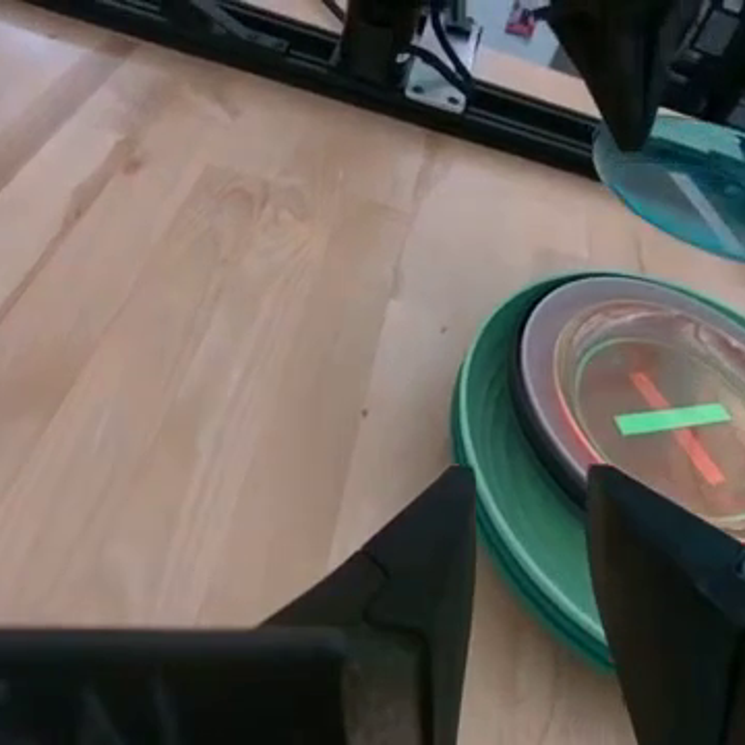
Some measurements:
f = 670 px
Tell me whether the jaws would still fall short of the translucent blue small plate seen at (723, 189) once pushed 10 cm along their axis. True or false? True.
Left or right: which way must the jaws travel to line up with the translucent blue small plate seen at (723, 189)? Right.
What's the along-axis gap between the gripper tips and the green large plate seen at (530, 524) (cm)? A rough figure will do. 16 cm.
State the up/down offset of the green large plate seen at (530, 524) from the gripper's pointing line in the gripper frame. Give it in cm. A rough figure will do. Down by 11 cm.
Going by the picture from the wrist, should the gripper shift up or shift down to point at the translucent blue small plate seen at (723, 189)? Up.
